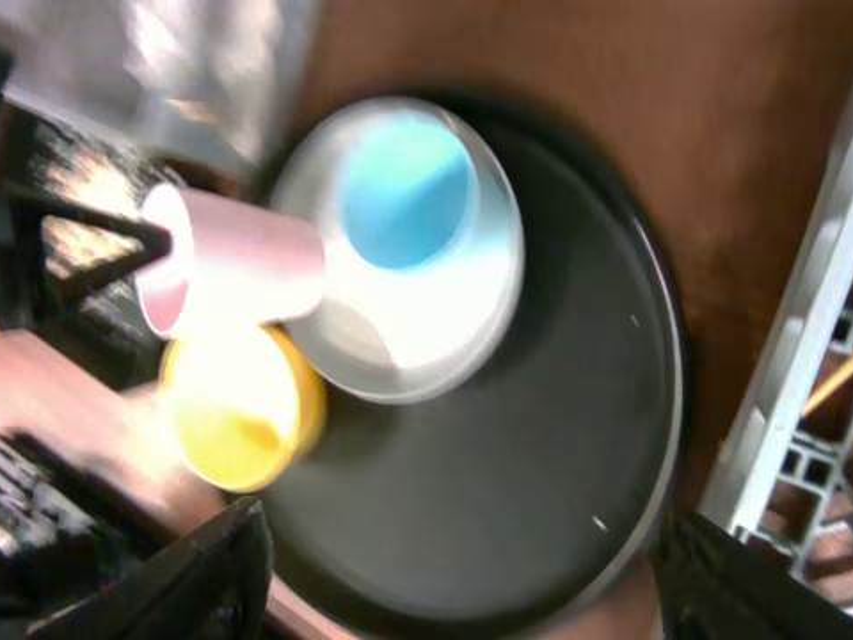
Q1. What's nearer the fingertips, the yellow bowl seen at (244, 388) or the blue cup seen at (406, 187)?
A1. blue cup

